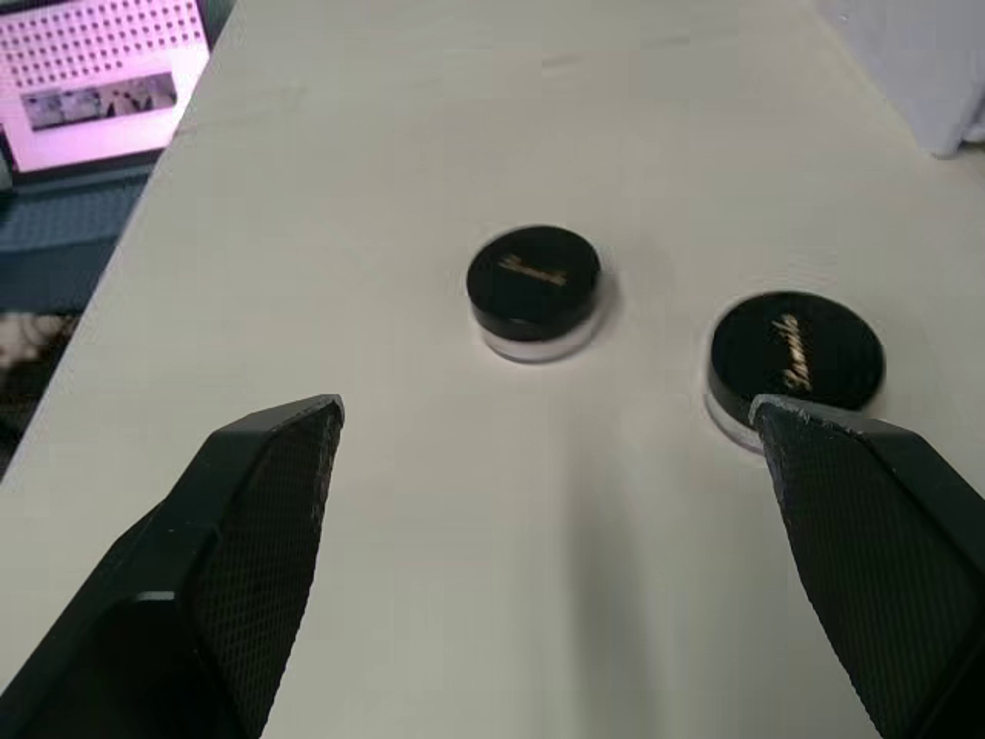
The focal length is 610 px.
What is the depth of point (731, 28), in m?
0.371
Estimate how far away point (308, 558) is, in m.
0.084
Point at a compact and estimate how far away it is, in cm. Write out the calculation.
Location: (798, 345)
Endpoints: (705, 395), (869, 327)
Apparent size = sqrt((869 - 705)**2 + (395 - 327)**2) = 178 px
True size ~ 5.6 cm
Depth = focal length * true size / apparent size = 610 * 5.6 / 178 = 19.2 cm
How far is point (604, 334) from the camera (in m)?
0.244
